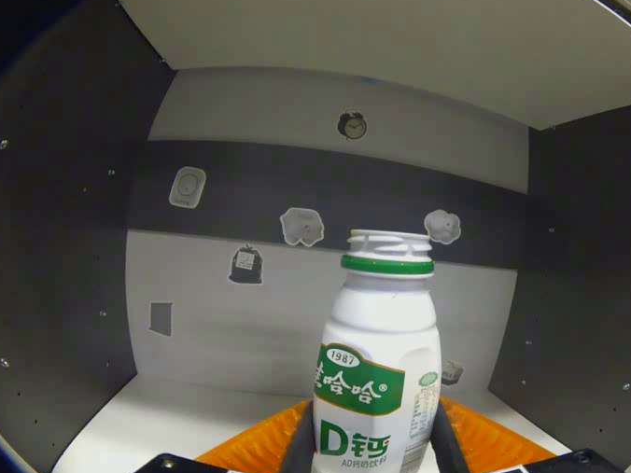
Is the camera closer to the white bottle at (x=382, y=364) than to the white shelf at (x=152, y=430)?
Yes
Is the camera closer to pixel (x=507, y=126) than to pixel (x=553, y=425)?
No
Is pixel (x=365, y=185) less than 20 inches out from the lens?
Yes
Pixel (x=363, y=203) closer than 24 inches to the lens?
Yes
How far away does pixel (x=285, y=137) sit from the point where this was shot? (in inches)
~12.6 inches
